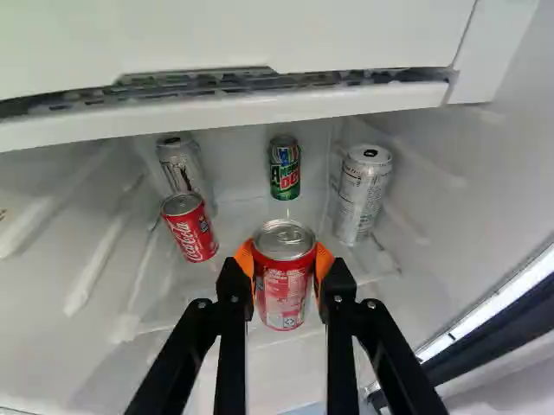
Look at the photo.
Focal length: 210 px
how far away is the silver can at 179,164 from the camera in this shot
Answer in mm. -> 328 mm.
Can you tell how far the red Coca-Cola can at 190,228 is from the camera (mm)? -> 292 mm.
If I'm looking through this camera, how far away is the white can at 362,195 (mm)? -> 292 mm.
So how far away from us is the green can at 285,168 in this picture (mm)? -> 420 mm.
Please report the distance between the lens and the spot at 60,384. Answer in mm. -> 171 mm.
Which is at less depth: the spot at 403,342 or the spot at 126,355? -> The spot at 403,342.
which one is more distant the spot at 379,129 or the spot at 83,100 -> The spot at 379,129.
What's the z-distance of the spot at 332,134 from the camera (mm)? -> 438 mm.
